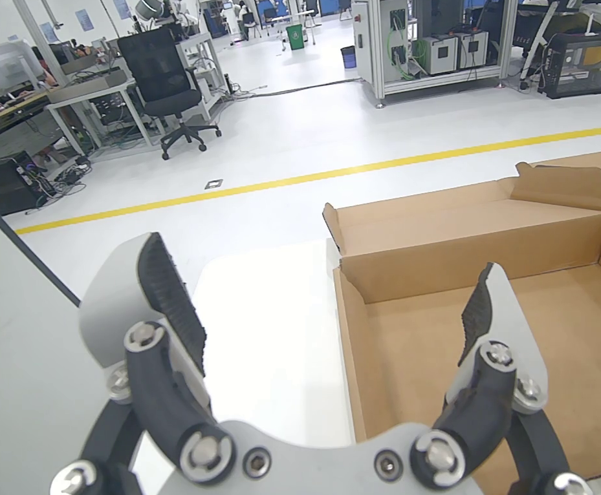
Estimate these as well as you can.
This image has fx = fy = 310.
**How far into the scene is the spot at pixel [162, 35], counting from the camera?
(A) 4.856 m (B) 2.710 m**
B

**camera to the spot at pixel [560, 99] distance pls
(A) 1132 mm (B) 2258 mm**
B

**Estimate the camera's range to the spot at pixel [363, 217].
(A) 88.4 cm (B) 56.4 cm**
B

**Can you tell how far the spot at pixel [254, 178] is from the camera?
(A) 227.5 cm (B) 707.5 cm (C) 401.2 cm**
A

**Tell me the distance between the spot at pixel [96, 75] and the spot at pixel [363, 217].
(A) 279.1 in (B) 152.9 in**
B

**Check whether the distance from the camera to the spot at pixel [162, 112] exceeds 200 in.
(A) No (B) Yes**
A

